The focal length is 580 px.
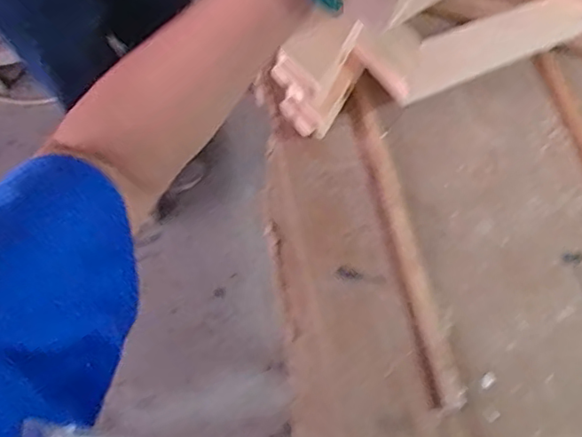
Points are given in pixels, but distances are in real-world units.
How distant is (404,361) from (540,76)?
0.409 metres

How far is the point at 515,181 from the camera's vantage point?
64.7cm

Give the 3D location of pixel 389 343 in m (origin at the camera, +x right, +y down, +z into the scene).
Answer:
(0.096, 0.122, 0.561)

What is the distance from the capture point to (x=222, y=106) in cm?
34.7

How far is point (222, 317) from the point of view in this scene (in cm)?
135.1

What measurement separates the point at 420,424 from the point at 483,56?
1.378 ft

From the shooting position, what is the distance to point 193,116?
342mm

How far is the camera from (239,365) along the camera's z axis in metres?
1.294

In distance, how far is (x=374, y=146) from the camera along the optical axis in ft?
2.192

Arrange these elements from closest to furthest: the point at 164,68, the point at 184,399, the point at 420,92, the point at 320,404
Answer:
1. the point at 164,68
2. the point at 320,404
3. the point at 420,92
4. the point at 184,399

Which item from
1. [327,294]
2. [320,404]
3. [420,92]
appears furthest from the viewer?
[420,92]

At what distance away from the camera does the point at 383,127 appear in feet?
2.228

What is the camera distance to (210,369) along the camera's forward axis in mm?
1287

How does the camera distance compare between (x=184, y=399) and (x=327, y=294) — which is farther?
(x=184, y=399)

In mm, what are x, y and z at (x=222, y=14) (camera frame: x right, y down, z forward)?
(-37, -109, 313)

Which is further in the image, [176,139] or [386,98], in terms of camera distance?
[386,98]

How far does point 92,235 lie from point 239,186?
45.99 inches

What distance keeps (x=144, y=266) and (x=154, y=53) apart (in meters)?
1.098

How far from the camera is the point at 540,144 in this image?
674mm

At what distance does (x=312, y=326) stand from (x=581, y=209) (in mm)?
330

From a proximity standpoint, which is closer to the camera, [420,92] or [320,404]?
[320,404]

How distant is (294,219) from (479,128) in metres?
0.253

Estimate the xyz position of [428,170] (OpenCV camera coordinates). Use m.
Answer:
(0.158, -0.055, 0.655)
